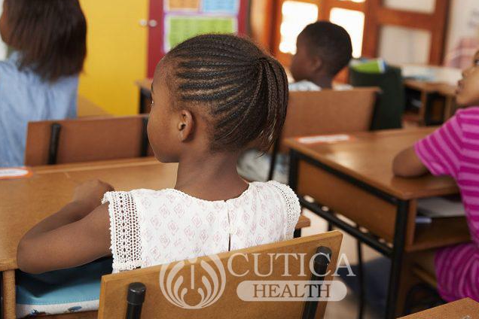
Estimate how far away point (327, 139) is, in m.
2.421
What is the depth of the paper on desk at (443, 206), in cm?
226.8
